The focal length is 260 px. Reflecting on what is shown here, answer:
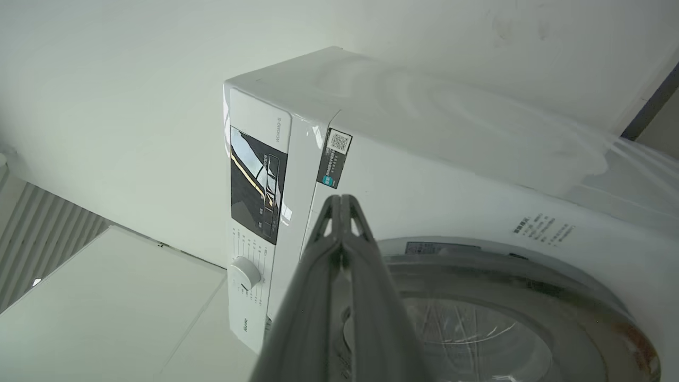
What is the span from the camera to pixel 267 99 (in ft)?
0.966

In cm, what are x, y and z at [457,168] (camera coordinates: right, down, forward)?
(11.8, -1.9, 25.4)

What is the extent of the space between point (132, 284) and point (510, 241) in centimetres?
191.0

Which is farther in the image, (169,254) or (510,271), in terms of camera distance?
(169,254)

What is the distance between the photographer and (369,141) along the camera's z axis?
0.263m

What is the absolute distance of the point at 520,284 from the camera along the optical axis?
252 millimetres

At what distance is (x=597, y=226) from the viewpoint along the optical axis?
242 mm

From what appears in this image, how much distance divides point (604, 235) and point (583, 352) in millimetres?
164

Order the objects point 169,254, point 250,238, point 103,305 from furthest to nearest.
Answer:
point 169,254 → point 103,305 → point 250,238

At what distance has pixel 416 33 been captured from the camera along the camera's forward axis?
69.7 centimetres

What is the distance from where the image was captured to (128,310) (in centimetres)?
136.8

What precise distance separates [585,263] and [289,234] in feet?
1.120

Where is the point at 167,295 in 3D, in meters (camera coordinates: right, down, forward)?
(-0.963, 0.614, 1.482)

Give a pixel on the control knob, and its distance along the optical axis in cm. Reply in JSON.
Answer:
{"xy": [245, 273], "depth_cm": 42.9}

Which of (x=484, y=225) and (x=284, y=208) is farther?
(x=284, y=208)

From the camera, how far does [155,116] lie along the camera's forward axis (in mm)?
1007

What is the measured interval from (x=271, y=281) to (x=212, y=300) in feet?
4.333

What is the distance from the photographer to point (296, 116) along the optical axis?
0.936 feet

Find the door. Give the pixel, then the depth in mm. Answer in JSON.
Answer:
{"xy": [477, 329], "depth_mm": 431}
